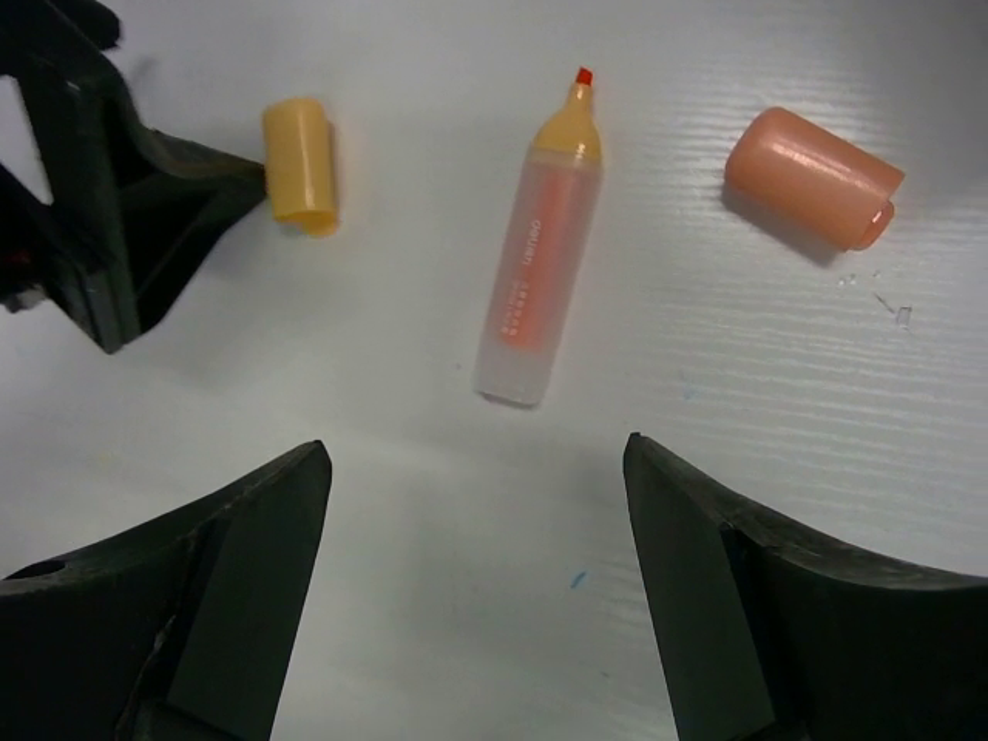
end effector tip to the cap located at column 791, row 165 distance (cm)	11.1
